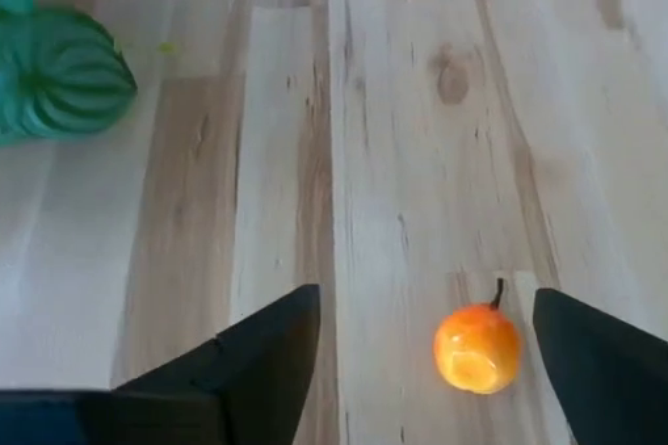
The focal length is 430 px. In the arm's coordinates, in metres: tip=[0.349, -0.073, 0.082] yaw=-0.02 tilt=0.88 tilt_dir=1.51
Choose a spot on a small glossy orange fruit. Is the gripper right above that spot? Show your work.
Small glossy orange fruit: pixel (475, 348)
Where the gripper would land: (410, 374)
Error right in the picture ≈ 0.021 m
Error up in the picture ≈ 0.003 m
Picture right, in the arm's axes = (cos(yaw), sin(yaw)) = (cos(-0.02), sin(-0.02)) = (1.000, -0.020)
Picture up, in the arm's axes = (-sin(yaw), cos(yaw)) = (0.020, 1.000)
Move = error right * picture right + error up * picture up = 0.021 * (1.000, -0.020) + 0.003 * (0.020, 1.000) = (0.021, 0.003) m
New position = tip + move = (0.349, -0.073) + (0.021, 0.003) = (0.370, -0.070) m
Length of the move = sqrt(0.021^2 + 0.003^2) = 0.021 m
Lined up (within 0.02 m)? 0.021 >= 0.02, so no
